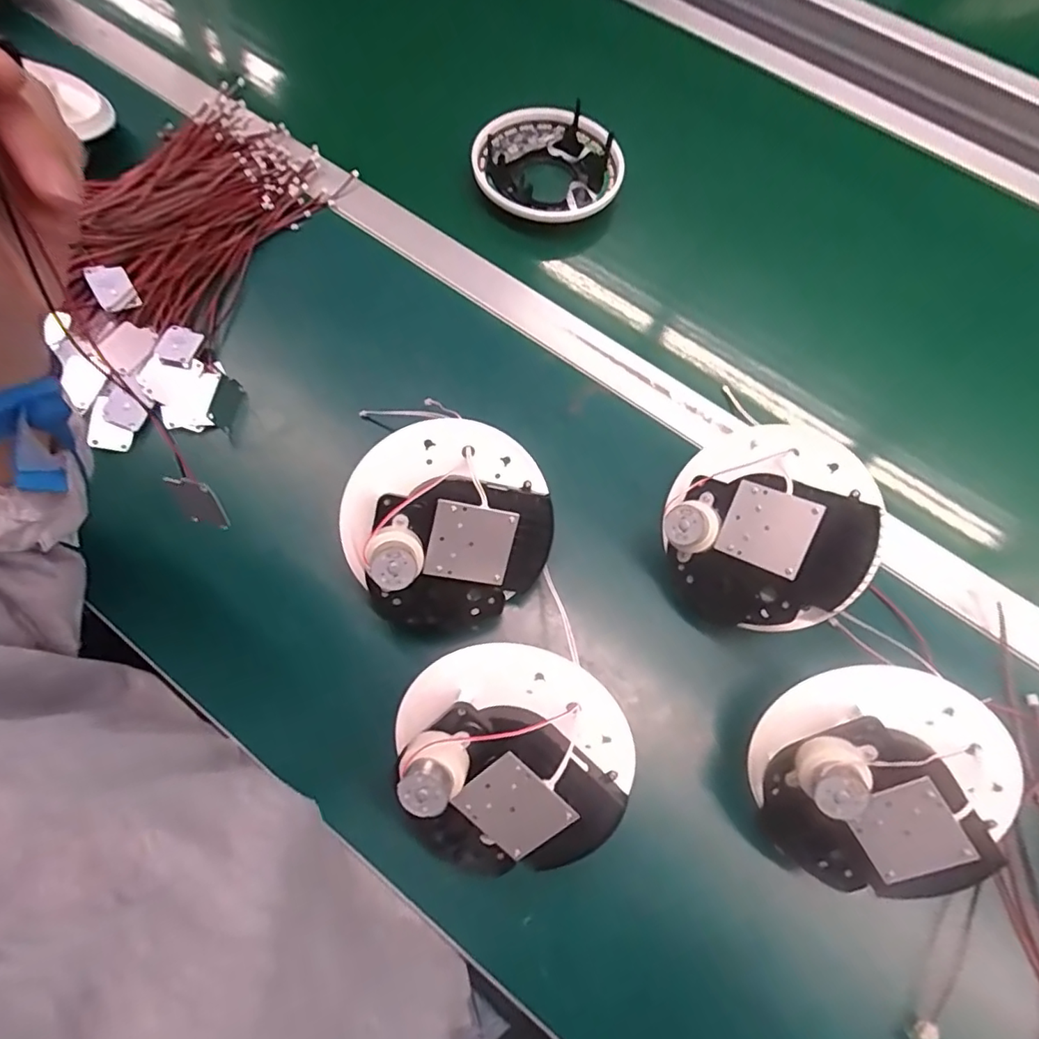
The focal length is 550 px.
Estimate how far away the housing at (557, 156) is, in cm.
50.1
